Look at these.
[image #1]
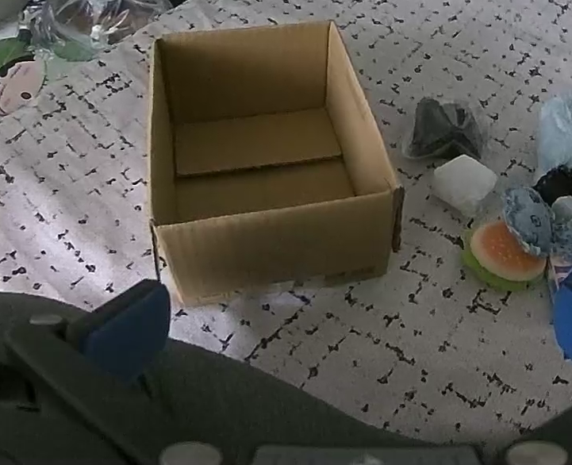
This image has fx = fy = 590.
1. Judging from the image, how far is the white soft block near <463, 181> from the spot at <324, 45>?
16.6 cm
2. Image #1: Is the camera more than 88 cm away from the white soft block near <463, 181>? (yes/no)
no
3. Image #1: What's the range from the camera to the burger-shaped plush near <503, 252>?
40.3 cm
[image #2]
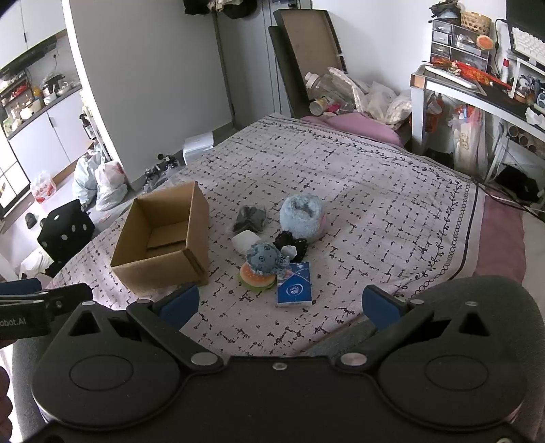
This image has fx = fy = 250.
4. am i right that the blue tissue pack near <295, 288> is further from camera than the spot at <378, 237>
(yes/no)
no
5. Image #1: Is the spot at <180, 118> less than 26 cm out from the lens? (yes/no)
no
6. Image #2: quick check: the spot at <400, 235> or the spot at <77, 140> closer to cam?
the spot at <400, 235>
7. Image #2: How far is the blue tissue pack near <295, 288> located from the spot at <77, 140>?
262.9 cm
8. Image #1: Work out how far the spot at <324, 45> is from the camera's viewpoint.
48.4 cm
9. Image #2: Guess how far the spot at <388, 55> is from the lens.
85.4 cm
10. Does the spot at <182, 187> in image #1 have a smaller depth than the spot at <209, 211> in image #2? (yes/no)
yes
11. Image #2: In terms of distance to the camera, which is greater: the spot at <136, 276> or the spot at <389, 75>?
the spot at <389, 75>
